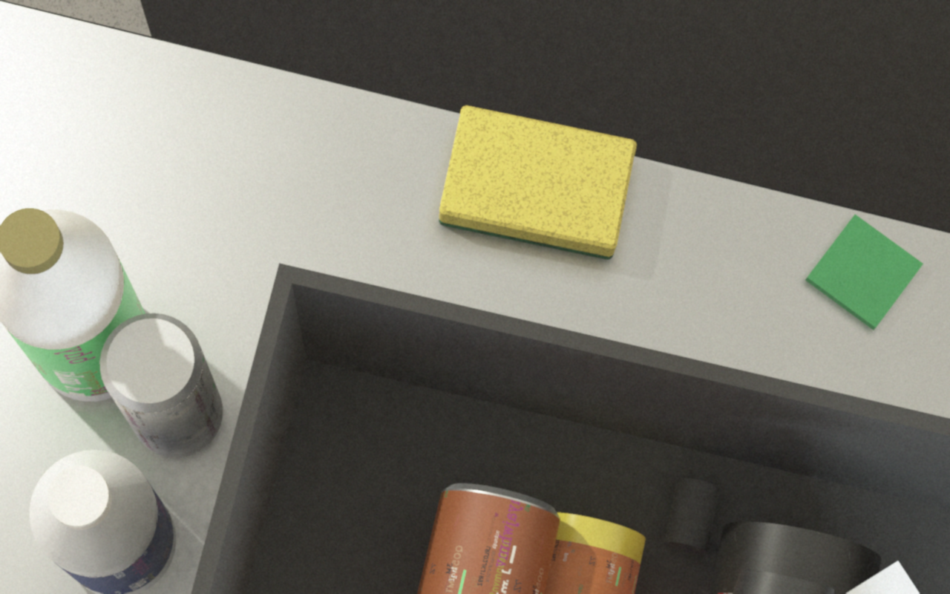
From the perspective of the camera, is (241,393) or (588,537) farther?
(241,393)

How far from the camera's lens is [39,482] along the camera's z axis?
3.460 feet

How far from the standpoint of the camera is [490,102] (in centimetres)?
199.1

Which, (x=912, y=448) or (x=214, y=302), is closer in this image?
(x=912, y=448)

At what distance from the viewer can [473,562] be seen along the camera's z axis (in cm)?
106.1

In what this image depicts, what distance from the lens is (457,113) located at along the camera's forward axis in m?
1.232

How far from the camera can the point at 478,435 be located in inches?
46.39

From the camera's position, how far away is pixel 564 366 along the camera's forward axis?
3.481 ft

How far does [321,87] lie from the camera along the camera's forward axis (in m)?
1.234

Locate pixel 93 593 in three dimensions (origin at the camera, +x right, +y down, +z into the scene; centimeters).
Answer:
(-21.6, 16.8, 115.0)

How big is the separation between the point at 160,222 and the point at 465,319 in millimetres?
265

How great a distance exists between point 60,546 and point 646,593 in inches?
13.18

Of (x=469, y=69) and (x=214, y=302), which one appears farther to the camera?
(x=469, y=69)

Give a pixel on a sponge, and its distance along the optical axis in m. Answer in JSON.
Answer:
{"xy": [537, 183], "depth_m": 1.195}

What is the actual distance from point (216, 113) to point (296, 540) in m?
0.265

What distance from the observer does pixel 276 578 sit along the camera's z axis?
1153 millimetres

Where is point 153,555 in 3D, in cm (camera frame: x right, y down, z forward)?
(-17.3, 13.8, 109.1)

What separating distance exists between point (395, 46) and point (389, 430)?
0.797m
